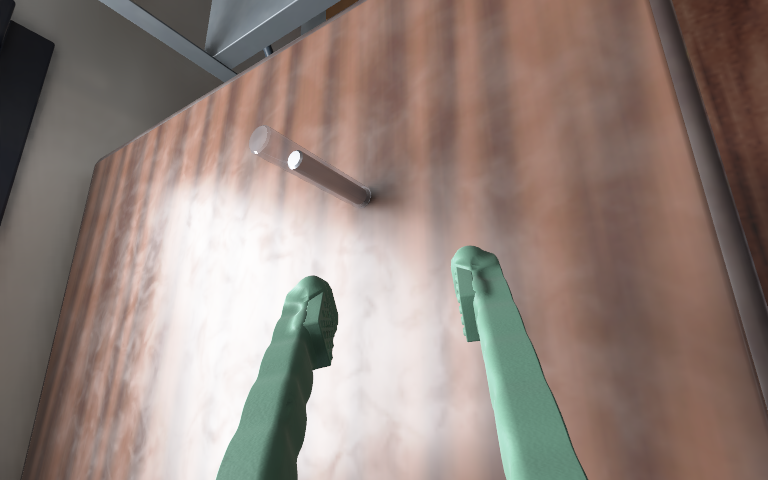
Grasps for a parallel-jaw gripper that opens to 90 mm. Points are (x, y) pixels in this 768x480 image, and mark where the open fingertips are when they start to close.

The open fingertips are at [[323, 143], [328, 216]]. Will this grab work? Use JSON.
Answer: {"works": true}

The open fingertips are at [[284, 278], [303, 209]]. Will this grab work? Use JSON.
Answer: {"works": false, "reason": "misses"}

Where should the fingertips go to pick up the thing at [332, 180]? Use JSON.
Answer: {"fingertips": [[315, 200], [340, 155]]}

